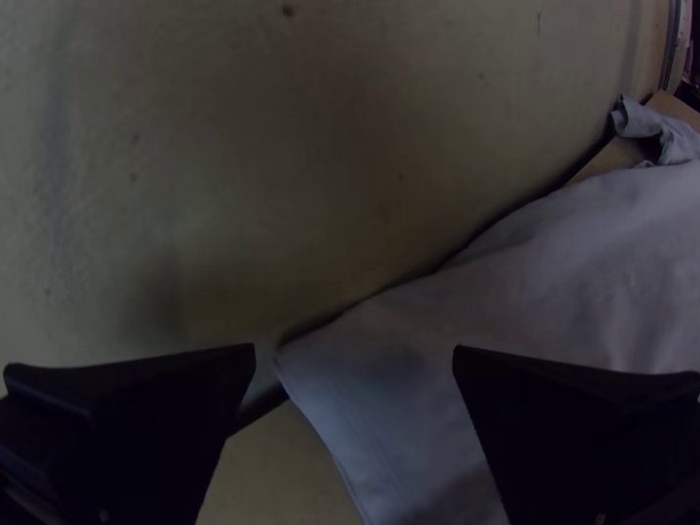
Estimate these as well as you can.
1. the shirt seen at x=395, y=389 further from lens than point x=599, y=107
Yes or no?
No
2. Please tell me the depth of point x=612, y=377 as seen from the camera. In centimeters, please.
About 5 centimeters
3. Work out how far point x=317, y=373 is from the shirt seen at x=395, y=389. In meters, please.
About 0.03 meters
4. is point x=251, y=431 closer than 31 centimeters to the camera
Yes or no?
Yes
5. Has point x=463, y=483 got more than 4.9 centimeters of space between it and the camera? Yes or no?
Yes
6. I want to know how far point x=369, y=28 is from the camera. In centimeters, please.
About 9 centimeters
